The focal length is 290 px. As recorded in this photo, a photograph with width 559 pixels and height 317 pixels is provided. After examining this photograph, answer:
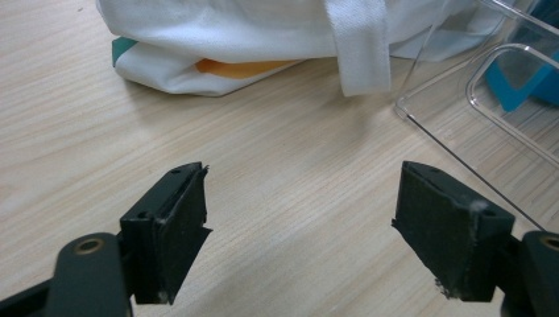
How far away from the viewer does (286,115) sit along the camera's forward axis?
18.3cm

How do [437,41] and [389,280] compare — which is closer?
[389,280]

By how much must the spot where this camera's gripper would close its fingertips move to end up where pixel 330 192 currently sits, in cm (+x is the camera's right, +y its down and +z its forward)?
(1.8, 1.1, 4.1)

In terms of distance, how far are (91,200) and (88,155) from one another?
1.18 inches

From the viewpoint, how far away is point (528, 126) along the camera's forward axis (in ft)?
0.608

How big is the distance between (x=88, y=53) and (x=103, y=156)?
0.326 ft

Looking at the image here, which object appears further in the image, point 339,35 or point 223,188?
point 223,188

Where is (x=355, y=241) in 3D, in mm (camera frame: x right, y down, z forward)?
(37, 40, 140)

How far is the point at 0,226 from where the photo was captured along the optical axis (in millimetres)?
136

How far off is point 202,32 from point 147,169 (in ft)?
0.263

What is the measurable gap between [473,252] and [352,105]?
137 millimetres

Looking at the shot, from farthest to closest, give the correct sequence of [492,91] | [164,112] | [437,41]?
[437,41]
[492,91]
[164,112]

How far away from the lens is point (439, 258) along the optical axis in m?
0.076

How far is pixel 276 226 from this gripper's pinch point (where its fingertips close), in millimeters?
41

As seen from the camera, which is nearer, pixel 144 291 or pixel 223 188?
pixel 144 291

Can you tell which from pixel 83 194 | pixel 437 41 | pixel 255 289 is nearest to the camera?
pixel 255 289

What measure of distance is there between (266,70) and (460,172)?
0.134 m

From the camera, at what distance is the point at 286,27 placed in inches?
5.88

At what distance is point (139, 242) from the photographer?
65 mm

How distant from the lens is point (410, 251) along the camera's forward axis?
13.8 cm

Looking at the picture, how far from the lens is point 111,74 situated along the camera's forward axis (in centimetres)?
19.8

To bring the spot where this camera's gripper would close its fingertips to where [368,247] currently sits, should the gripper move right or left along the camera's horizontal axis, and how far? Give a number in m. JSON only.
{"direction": "right", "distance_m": 0.033}

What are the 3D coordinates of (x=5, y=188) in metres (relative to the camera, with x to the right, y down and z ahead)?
(-0.142, 0.015, 0.148)

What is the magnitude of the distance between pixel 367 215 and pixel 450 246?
0.250 feet

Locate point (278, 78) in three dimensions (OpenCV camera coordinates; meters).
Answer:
(-0.001, -0.056, 0.202)

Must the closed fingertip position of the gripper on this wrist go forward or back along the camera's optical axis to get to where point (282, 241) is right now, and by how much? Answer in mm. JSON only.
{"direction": "forward", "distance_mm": 25}

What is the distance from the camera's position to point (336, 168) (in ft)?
0.534
